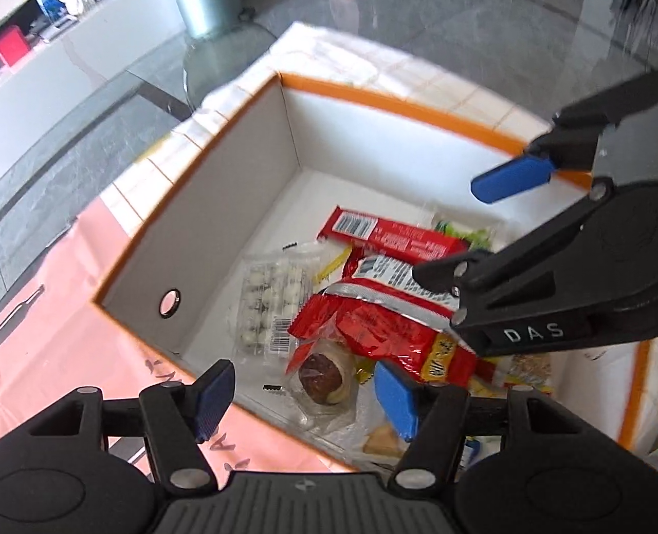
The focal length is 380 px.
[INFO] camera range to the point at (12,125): 97.6 centimetres
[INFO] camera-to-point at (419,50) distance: 109.4 centimetres
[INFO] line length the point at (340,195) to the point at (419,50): 105.0 centimetres
